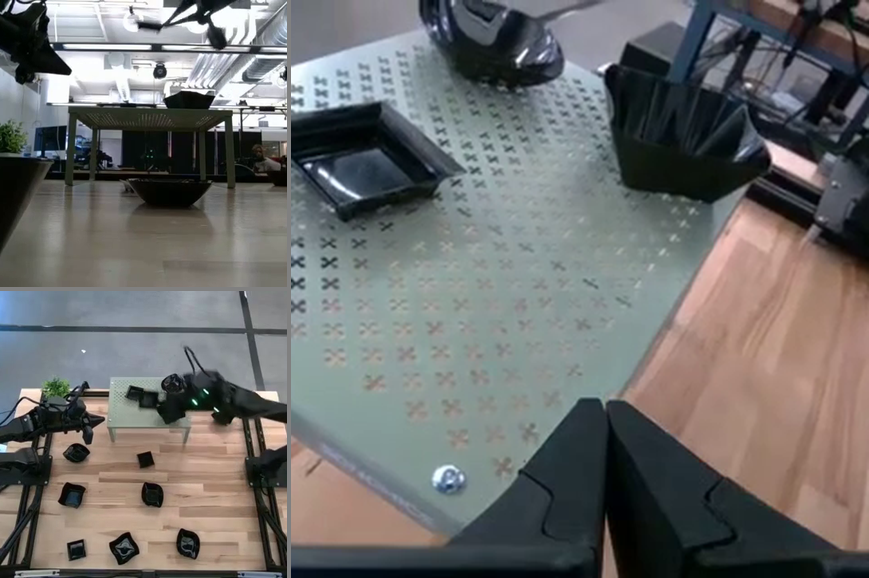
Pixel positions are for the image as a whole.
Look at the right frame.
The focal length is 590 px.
Shift needed to aim at the square plate @ 354,154, excluding any forward motion? (in meters)
Answer: Left by 0.099 m and up by 0.041 m
Where does the ridged plate @ 680,132 sit, left or right, with respect to the gripper?
Answer: Right
Looking through the wrist camera, do I go up or down to face the ridged plate @ 680,132 head-on?
Answer: Up
